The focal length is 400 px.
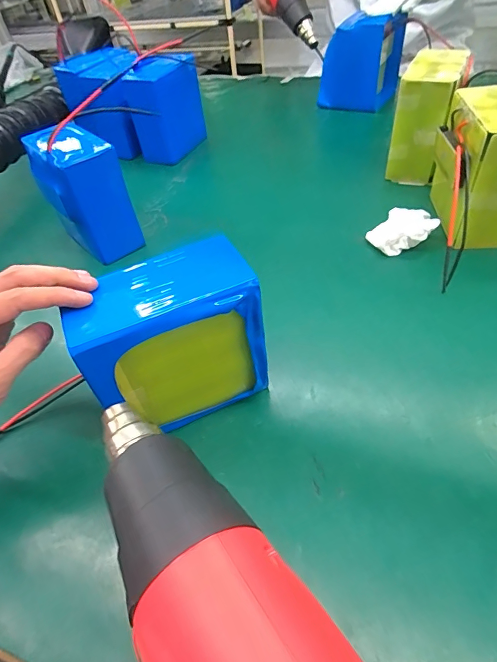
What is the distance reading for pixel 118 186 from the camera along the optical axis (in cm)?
54.4

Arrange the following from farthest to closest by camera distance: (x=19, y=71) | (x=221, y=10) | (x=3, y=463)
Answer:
(x=221, y=10) → (x=19, y=71) → (x=3, y=463)

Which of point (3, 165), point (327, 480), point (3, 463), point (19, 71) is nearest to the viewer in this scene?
point (327, 480)

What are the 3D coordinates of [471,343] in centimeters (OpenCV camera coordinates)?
(23.7, 1.4, 42.3)

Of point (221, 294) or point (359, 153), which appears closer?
point (221, 294)

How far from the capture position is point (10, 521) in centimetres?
33.1

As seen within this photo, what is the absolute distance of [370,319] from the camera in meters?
0.457

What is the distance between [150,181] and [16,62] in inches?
31.64

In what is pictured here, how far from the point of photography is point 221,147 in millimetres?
817

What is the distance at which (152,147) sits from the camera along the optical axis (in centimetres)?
76.8

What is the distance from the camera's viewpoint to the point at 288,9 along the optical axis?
89.9 centimetres

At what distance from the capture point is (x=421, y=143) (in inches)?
23.53

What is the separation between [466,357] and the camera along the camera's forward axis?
414mm

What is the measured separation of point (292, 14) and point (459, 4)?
0.397 m

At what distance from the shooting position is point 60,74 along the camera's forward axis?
2.529 feet

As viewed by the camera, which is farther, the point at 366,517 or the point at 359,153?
the point at 359,153

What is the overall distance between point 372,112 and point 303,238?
1.552 feet

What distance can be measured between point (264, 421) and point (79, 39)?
1.013 meters

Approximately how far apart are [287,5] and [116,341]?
963mm

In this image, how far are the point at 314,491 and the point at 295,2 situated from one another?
101.8cm

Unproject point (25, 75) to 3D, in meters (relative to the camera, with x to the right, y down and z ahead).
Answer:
(-0.654, -0.745, 1.184)

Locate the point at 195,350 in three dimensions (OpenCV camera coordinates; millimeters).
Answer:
(-43, 16, 319)

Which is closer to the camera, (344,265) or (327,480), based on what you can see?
(327,480)
